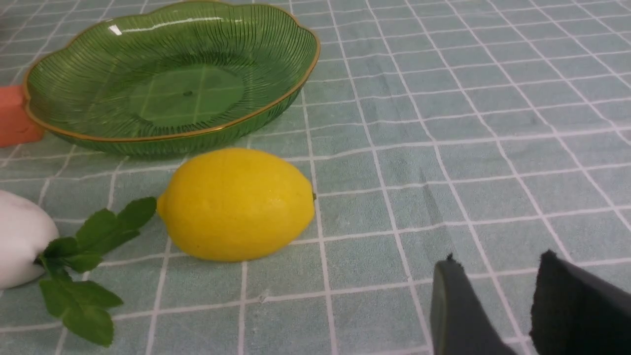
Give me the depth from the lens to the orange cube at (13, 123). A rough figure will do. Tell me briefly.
Its depth is about 14 inches.

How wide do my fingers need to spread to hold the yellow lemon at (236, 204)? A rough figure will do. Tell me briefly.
Somewhere near 3 inches.

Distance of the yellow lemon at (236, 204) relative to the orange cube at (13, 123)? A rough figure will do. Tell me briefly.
Just about 10 inches.

